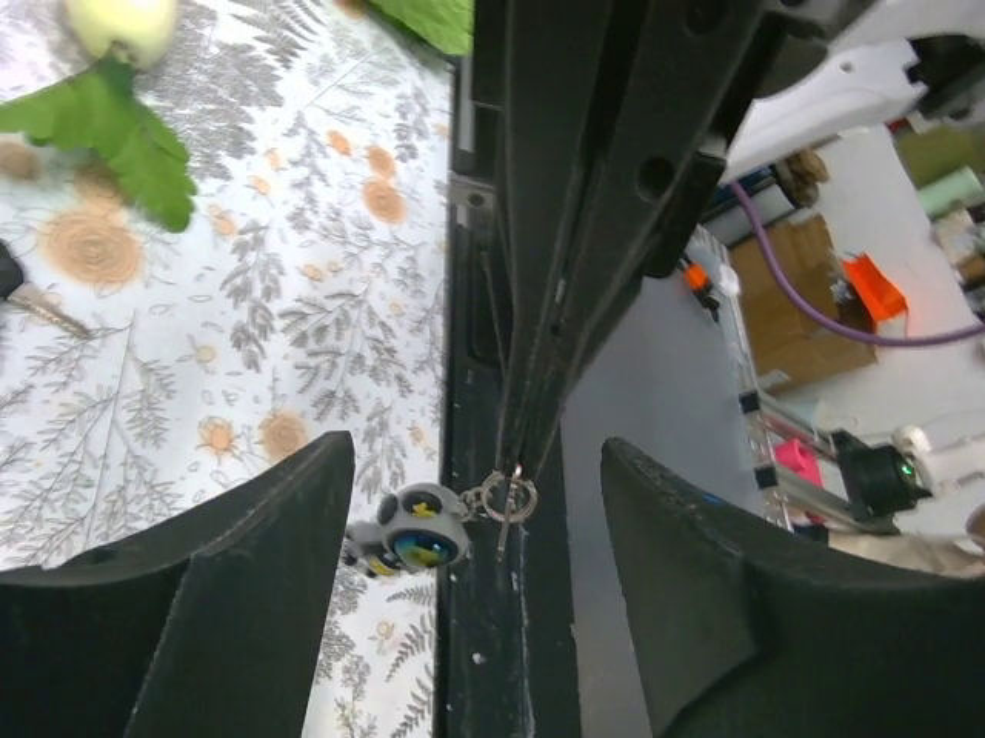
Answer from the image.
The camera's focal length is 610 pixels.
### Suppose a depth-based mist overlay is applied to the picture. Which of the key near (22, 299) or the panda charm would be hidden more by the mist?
The key

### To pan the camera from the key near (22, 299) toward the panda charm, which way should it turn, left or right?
Right

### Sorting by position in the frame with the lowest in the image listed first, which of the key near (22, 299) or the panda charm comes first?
The panda charm

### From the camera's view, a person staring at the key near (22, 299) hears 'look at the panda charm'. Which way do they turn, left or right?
Right

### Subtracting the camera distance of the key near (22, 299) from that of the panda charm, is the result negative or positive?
Negative

